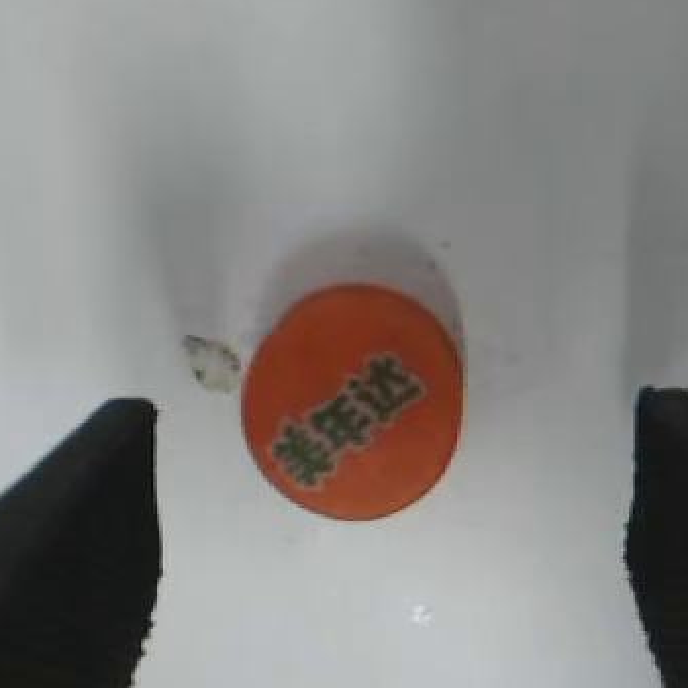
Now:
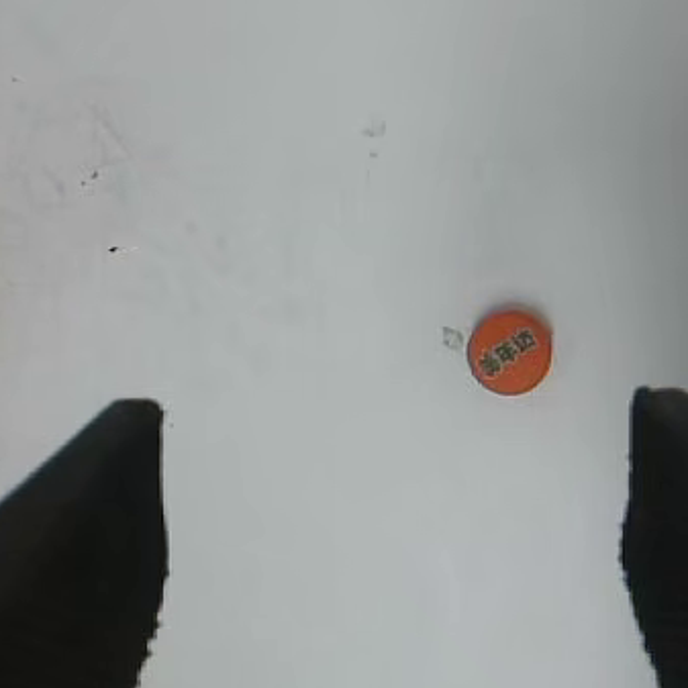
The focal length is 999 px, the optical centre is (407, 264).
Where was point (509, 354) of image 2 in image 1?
[350, 427]
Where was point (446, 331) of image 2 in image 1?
[194, 347]
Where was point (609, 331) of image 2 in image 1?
[607, 314]
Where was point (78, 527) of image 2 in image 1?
on the gripper
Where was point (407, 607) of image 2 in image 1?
out of view
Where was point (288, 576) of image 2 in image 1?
out of view
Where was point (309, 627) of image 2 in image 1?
out of view
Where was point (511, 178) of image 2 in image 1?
out of view
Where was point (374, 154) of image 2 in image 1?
out of view
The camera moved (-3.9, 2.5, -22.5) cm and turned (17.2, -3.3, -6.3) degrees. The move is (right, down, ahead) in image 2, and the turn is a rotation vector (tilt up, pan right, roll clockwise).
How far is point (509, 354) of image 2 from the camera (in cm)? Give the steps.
Match in image 1: (350, 427)
Lens distortion: small
With the camera's turn undone = (350, 427) rotated by (-17.2, 3.3, 6.3) degrees = (368, 755)
Disparity in y = 755 - 354 = 401 px
Pixels from centre = 755 - 264 = 491 px
Depth = (focal length · move down - pixels from centre · move ahead) / disparity = (999 · 2.5 - 491 · (-22.5)) / 401 = (2497.5 - (-11047.5)) / 401 = 13545 / 401 = 33.8 cm
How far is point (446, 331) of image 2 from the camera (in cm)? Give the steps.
Match in image 1: (194, 347)
Lens distortion: small
With the camera's turn undone = (194, 347) rotated by (-17.2, 3.3, 6.3) degrees = (216, 640)
Disparity in y = 640 - 331 = 309 px
Pixels from centre = 640 - 264 = 376 px
Depth = (focal length · move down - pixels from centre · move ahead) / disparity = (999 · 2.5 - 376 · (-22.5)) / 309 = (2497.5 - (-8460)) / 309 = 10957.5 / 309 = 35.5 cm
